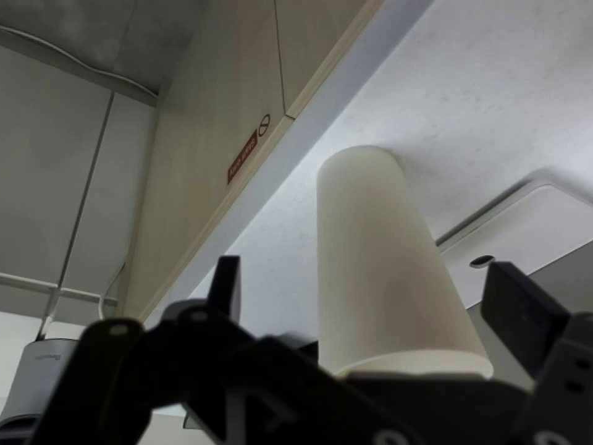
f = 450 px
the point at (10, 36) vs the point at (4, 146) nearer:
The point at (4, 146)
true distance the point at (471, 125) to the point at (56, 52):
107.7 cm
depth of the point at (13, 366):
85.4 cm
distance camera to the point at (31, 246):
77.7 cm
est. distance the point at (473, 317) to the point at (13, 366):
84.6 cm
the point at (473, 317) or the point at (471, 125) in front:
The point at (471, 125)
